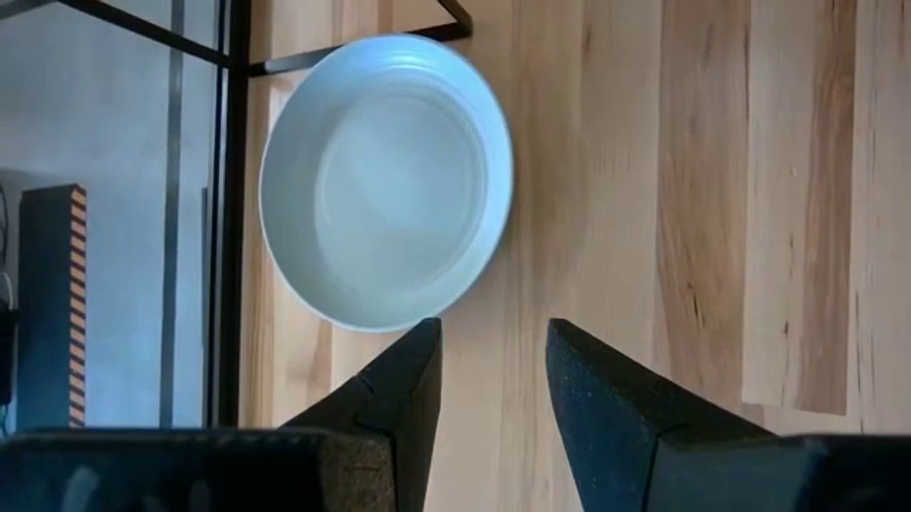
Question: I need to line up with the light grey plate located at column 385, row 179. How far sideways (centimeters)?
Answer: 6.3 centimeters to the left, approximately.

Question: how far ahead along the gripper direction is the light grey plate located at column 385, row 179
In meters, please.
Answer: Around 0.231 meters to go.

